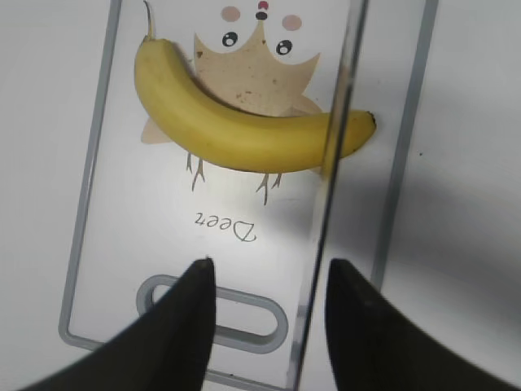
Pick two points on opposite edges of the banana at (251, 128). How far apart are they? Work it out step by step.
True size ≈ 14.1 cm
Edges: (135, 57), (315, 167)
Size in the image = √((315 − 135)² + (167 − 57)²) = 211 px
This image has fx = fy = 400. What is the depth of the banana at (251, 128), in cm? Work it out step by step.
Depth = focal length × true size / size in the image = 400 × 14.1 / 211 = 26.7 cm
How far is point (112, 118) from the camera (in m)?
0.294
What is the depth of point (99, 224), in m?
0.298
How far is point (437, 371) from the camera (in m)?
0.066
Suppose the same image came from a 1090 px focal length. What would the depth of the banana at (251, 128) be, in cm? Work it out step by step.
Depth = focal length × true size / size in the image = 1090 × 14.1 / 211 = 72.8 cm
